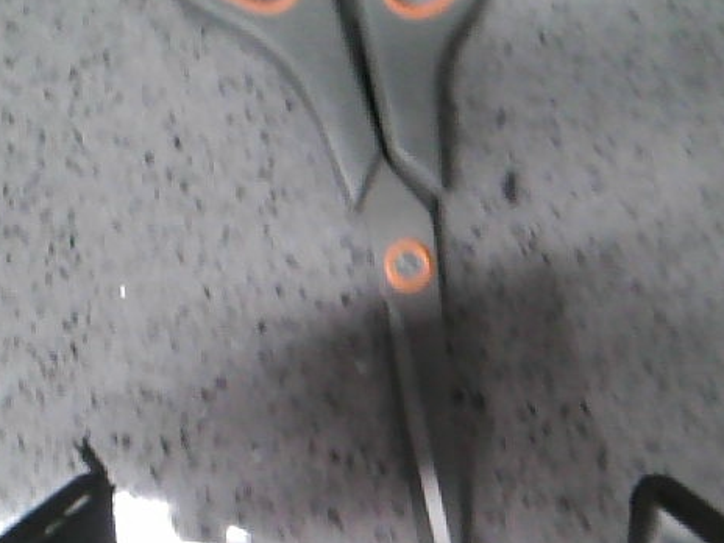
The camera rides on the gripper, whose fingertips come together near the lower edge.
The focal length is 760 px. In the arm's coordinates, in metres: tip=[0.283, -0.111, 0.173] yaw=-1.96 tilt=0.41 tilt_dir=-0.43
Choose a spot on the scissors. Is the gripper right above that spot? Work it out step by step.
Scissors: at (364, 55)
Spot straight below the gripper: (381, 469)
Offset right in the picture ≈ -0.001 m
Offset up in the picture ≈ 0.097 m
Picture right, in the arm's axes = (cos(yaw), sin(yaw)) = (cos(-1.96), sin(-1.96)) = (-0.379, -0.925)
Picture up, in the arm's axes = (-sin(yaw), cos(yaw)) = (0.925, -0.379)
Move = offset right × picture right + offset up × picture up = -0.001 × (-0.379, -0.925) + 0.097 × (0.925, -0.379) = (0.090, -0.036) m
Goal = tip + move = (0.283, -0.111) + (0.090, -0.036) = (0.373, -0.147) m
Length of the move = √(0.090² + (-0.036)²) = 0.097 m
Lined up (within 0.02 m)? 0.097 ≥ 0.02, so no
